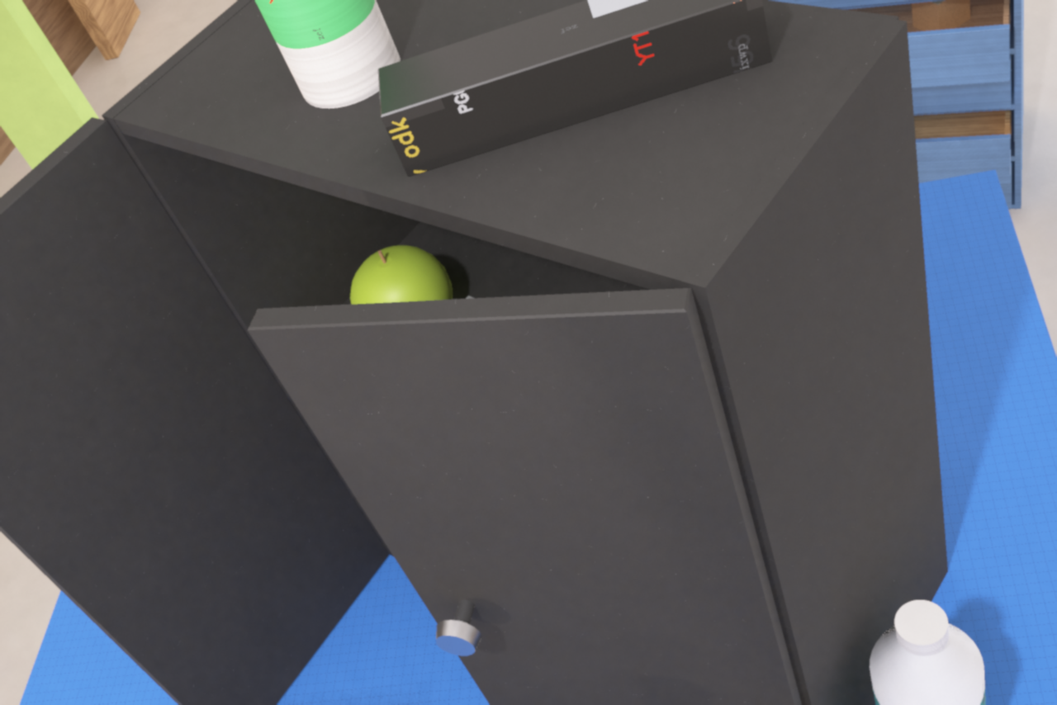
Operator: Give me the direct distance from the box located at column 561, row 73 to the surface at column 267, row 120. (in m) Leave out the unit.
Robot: 0.20
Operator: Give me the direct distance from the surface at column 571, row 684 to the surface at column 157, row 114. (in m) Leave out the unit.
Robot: 0.44
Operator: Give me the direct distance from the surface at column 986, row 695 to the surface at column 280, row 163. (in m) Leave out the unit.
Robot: 0.60
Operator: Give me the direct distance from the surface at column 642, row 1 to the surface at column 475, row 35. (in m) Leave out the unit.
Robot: 0.13
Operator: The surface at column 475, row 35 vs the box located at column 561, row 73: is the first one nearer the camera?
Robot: No
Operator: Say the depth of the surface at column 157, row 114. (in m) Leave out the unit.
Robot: 0.74
